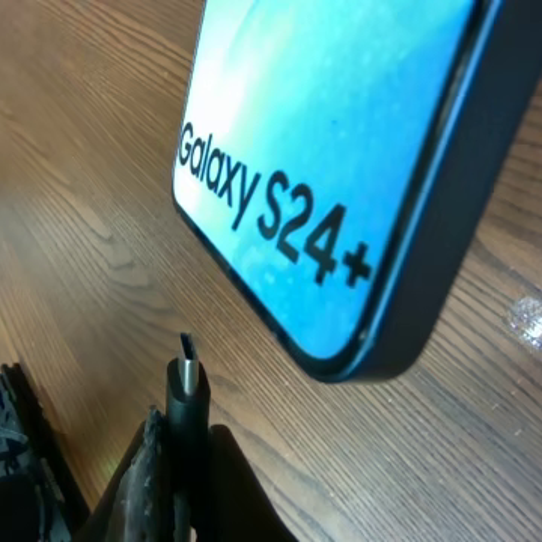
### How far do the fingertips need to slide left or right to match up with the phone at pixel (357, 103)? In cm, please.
right 1.7 cm

